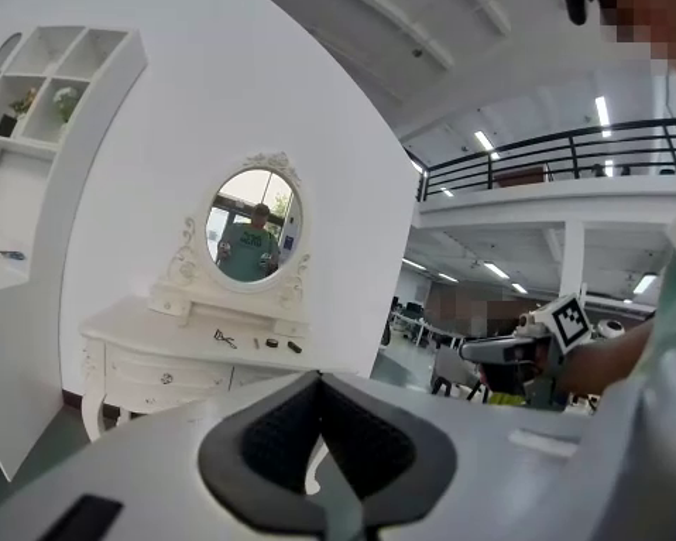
**is pixel (369, 78) more distant from the lens than pixel (285, 109)**
Yes

**Less than 3 m between the lens and pixel (505, 270)?**
No

**how far is the table at (185, 331) from pixel (198, 407) in real life
Reply in plain English.**
A string stretched from pixel (198, 407) to the table at (185, 331) would measure 0.768 m.

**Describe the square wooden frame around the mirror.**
The mirror's frame is oval rather than square, and it is white with ornate carving.

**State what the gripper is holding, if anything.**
nothing

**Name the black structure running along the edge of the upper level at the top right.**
a metal railing

**checking depth order, pixel (274, 134) or the table at (185, 331) nearer the camera? Reply in plain English.**
Comparing pixel (274, 134) with the table at (185, 331), the nearer to the camera is the table at (185, 331).

